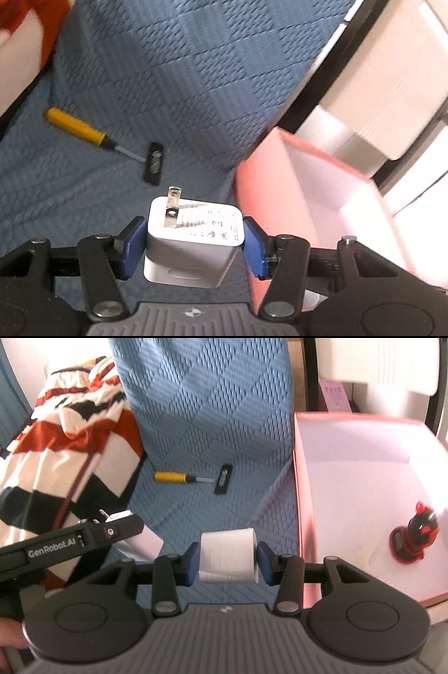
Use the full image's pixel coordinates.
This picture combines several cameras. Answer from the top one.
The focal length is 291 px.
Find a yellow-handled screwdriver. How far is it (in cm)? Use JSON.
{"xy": [79, 127], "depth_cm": 39.6}
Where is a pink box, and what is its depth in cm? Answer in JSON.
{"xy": [273, 191], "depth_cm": 40.8}
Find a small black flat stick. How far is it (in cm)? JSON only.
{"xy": [154, 162], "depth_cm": 43.7}
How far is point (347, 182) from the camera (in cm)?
56.2
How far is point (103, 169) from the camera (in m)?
0.38
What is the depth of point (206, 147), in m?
0.49
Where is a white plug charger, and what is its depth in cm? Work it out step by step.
Location: (193, 242)
Endpoints: (147, 232), (239, 246)
Apparent size = sqrt((239 - 147)^2 + (246 - 232)^2) = 93 px
Actual size: about 4.3 cm
Depth = focal length * actual size / apparent size = 291 * 4.3 / 93 = 13.5 cm
